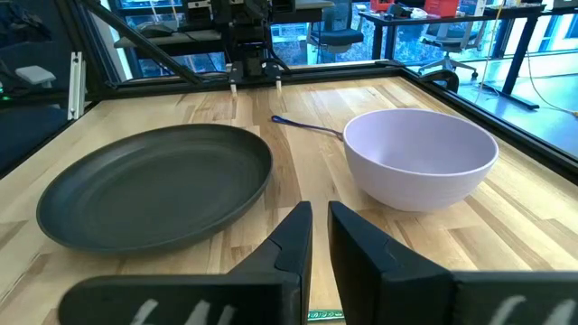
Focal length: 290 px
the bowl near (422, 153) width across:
13.6cm
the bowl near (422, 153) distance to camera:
36.0cm
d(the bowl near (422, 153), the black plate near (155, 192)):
32.7cm
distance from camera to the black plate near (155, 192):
34.9cm
